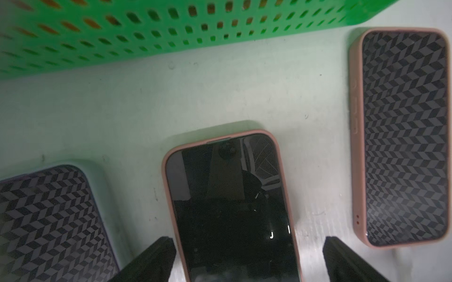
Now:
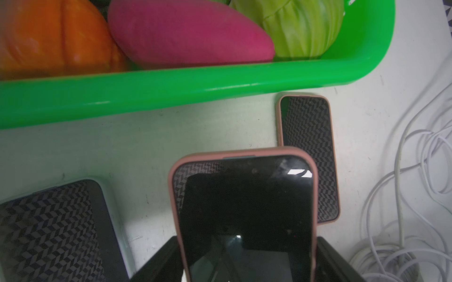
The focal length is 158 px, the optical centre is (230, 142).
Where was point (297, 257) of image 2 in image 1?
moved
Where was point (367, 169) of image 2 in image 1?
out of view
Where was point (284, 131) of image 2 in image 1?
[366, 93]
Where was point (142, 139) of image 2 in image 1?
[145, 106]
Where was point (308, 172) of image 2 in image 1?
moved
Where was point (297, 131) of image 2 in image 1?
[388, 93]
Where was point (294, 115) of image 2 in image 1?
[384, 65]
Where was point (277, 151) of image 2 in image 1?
moved
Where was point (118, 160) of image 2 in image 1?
[113, 137]
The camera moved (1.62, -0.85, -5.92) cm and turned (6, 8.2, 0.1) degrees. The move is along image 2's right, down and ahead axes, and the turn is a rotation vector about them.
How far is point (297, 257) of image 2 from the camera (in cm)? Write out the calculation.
Match in image 1: it moved, so can't triangulate
Estimated depth ≈ 7.9 cm
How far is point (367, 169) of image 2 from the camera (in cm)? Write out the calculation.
Match in image 1: out of view, so can't triangulate
Estimated depth ≈ 23.2 cm
